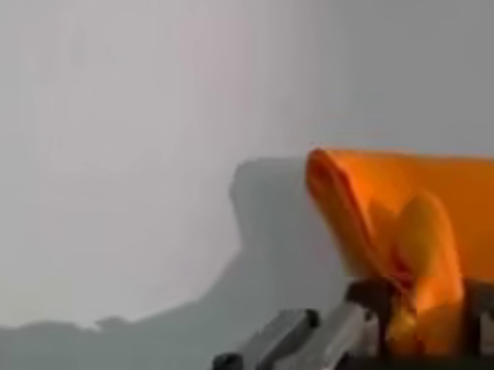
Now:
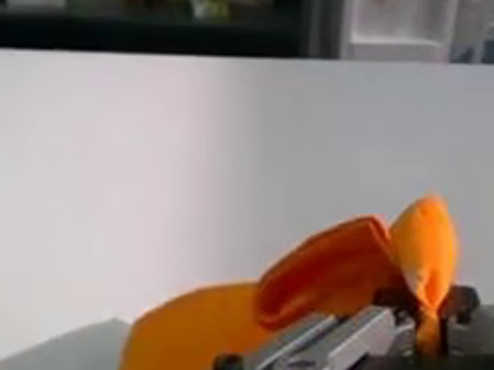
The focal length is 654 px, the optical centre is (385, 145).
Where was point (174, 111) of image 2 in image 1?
out of view
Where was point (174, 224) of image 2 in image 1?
out of view
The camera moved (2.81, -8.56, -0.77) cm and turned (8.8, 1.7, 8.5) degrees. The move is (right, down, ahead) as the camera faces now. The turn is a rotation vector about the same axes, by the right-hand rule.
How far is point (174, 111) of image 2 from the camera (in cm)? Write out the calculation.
In image 1: out of view, so can't triangulate
Depth by eye ≈ 53.6 cm
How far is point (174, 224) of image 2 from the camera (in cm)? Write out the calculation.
In image 1: out of view, so can't triangulate
Depth by eye ≈ 41.5 cm
